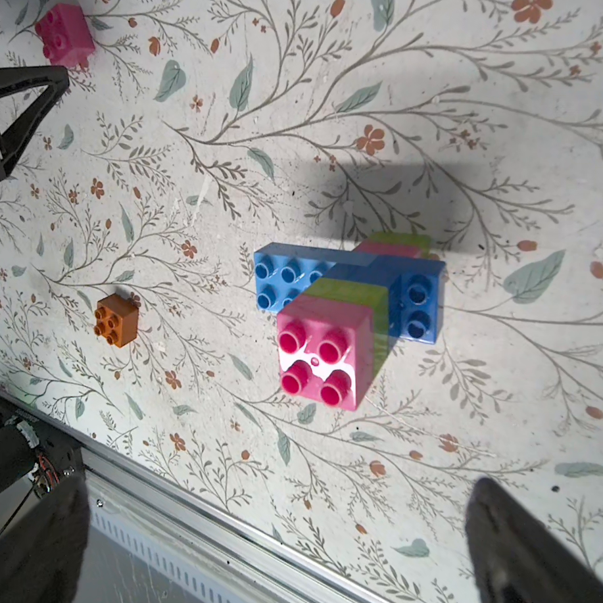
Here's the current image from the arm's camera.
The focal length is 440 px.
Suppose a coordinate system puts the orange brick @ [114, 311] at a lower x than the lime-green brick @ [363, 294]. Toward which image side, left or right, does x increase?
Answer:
right
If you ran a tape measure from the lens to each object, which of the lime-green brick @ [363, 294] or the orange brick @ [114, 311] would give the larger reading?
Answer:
the orange brick
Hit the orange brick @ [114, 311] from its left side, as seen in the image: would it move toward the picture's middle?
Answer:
yes
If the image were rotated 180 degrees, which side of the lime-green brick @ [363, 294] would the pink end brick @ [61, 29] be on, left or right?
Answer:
right
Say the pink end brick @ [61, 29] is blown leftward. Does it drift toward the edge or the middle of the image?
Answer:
the edge
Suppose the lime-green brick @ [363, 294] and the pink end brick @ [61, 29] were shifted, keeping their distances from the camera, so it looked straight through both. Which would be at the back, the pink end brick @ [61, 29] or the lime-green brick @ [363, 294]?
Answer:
the pink end brick
